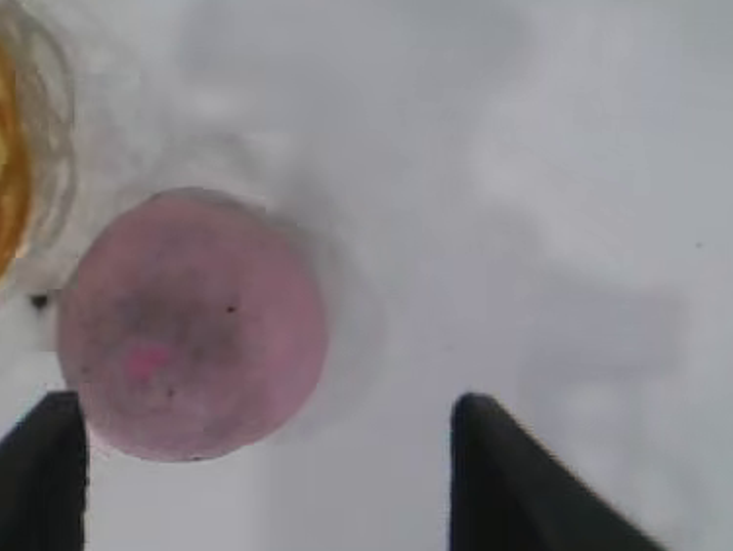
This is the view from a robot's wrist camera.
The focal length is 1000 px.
**What depth does the camera see the spot at pixel (139, 387) at?**
About 204 mm.

**Could you estimate how far the spot at pixel (468, 432) is from the camera?**
Roughly 114 mm from the viewpoint.

**Please compute the straight-line distance between the spot at pixel (386, 47) and the spot at pixel (665, 469).**
Straight line: 124 mm.

**If I'm looking through this camera, how far away is the spot at pixel (665, 469)?**
Roughly 259 mm.

**Checking: how far is the spot at pixel (161, 487) from my camera right now?**
The spot at pixel (161, 487) sits about 258 mm away.

